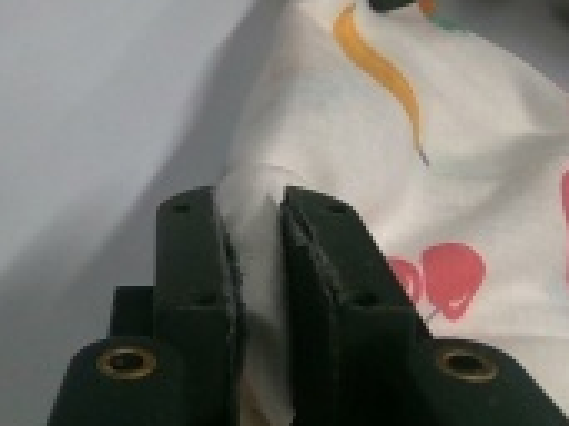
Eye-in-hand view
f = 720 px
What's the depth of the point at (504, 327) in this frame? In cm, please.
Around 13.5cm.
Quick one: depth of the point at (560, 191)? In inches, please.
Close to 6.9in.
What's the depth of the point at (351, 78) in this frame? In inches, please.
6.0in from the camera.
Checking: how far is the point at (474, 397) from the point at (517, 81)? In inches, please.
Best guess: 6.1in.
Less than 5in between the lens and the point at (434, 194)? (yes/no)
no
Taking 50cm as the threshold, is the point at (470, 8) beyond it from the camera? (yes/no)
no
